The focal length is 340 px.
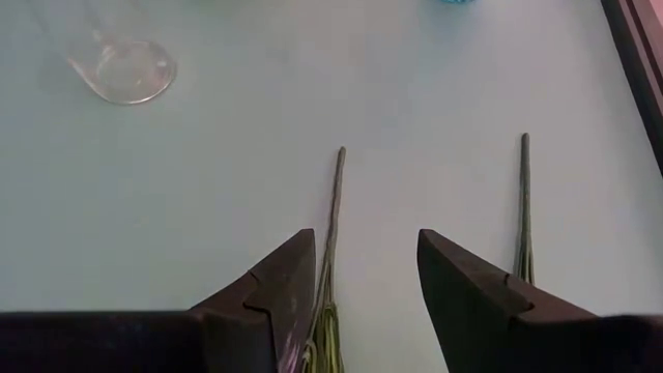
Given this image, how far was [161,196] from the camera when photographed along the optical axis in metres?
0.215

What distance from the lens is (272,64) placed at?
253 mm

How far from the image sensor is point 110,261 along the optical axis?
7.87 inches

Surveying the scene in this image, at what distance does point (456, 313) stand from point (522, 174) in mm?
199

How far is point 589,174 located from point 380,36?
0.190m

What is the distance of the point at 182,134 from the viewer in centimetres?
23.0

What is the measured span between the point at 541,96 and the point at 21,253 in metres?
0.373

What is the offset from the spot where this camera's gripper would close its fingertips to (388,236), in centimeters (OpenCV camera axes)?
(2.3, 1.3, 10.9)

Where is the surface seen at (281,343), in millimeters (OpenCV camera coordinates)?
(-11, 32, 68)

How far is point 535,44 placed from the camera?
28.0cm

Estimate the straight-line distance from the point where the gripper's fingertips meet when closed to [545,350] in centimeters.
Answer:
6.3

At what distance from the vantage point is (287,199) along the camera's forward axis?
0.221 m

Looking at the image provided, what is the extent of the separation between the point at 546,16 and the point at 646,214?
182 millimetres

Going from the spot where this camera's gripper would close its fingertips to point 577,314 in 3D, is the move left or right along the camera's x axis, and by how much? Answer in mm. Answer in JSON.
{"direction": "right", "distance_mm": 31}

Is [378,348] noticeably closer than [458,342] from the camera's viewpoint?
No

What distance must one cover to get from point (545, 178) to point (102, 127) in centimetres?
31.3

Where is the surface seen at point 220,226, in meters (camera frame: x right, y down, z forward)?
(-0.074, 0.024, 0.212)

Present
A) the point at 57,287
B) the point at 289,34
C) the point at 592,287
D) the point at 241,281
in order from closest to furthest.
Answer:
the point at 241,281
the point at 57,287
the point at 592,287
the point at 289,34

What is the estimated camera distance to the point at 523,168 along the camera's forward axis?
242 mm

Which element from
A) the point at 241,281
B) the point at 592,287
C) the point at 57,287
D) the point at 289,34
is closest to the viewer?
the point at 241,281

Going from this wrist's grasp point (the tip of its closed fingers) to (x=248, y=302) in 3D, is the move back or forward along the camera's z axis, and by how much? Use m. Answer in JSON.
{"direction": "back", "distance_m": 0.048}

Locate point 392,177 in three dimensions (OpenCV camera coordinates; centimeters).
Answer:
(3.8, -0.7, 23.2)

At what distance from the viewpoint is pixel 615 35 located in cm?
28.7

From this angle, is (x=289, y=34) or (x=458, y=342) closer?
(x=458, y=342)

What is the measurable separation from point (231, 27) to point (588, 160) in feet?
0.952

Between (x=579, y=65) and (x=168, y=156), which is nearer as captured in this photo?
(x=168, y=156)

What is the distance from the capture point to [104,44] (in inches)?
9.67
